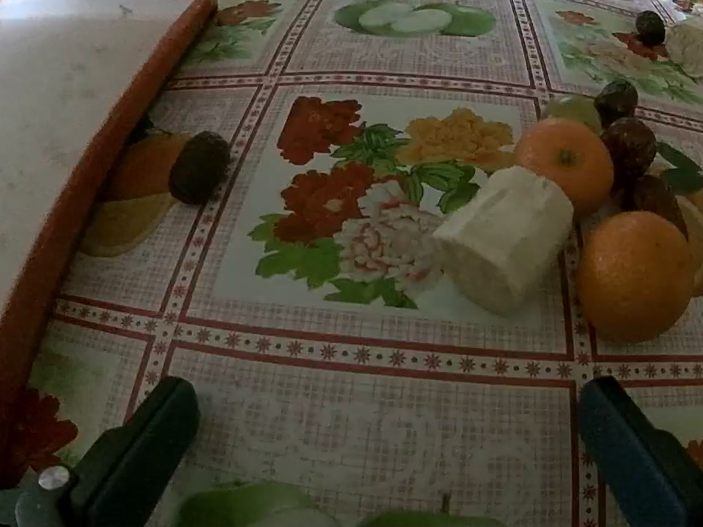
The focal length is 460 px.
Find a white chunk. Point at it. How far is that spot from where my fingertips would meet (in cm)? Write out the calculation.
Where the fingertips would meet: at (385, 367), depth ≈ 13.1 cm
White chunk: at (498, 244), depth ≈ 10.8 cm
Ahead = object depth − fingertip depth = 10.8 − 13.1 = -2.3 cm
Right of the fingertips ≈ 2.7 cm
Down from the fingertips ≈ -3.6 cm
Total distance = √(ahead² + right² + down²) = √((-2.3)² + 2.7² + (-3.6)²) = 5.1 cm
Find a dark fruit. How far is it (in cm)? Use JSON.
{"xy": [201, 164], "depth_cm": 14.4}
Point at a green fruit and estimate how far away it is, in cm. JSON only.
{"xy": [209, 519], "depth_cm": 9.2}
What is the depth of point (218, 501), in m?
0.095
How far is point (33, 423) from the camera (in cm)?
10.1
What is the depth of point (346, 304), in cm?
12.7
